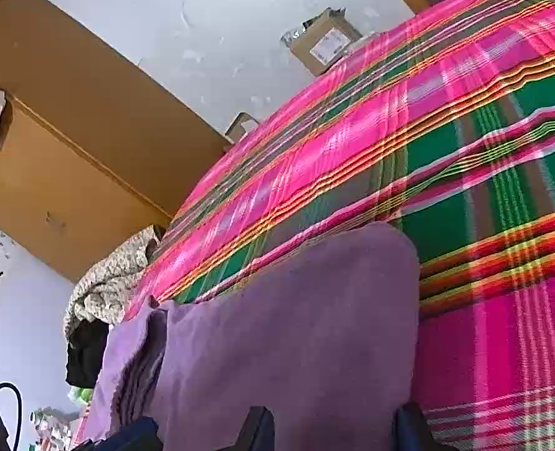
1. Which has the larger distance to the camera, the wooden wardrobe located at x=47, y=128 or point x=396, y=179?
The wooden wardrobe located at x=47, y=128 is deeper.
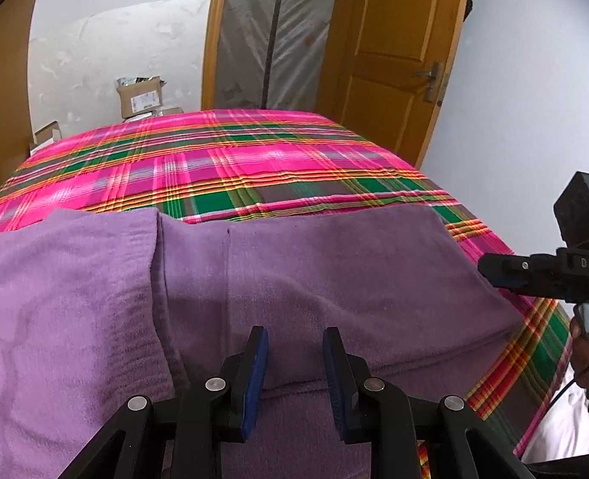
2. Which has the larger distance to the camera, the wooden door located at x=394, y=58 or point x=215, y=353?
The wooden door located at x=394, y=58 is deeper.
